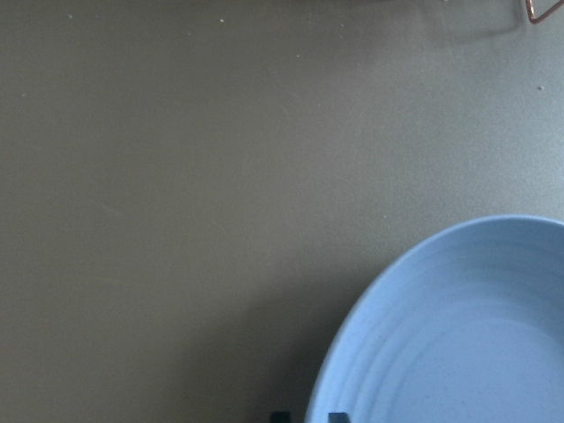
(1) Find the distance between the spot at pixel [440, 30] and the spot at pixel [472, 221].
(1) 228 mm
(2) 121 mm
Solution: 2
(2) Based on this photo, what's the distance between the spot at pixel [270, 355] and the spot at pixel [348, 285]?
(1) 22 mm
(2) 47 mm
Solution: 2
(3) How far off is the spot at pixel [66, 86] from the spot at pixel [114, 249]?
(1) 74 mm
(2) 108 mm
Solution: 1
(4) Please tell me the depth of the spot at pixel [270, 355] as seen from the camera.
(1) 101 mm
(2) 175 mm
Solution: 2
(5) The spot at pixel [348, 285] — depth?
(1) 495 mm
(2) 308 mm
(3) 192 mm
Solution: 3
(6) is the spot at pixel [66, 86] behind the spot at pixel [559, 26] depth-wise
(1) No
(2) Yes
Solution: 1
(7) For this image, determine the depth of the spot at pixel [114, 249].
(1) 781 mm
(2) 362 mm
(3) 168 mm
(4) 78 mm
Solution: 3
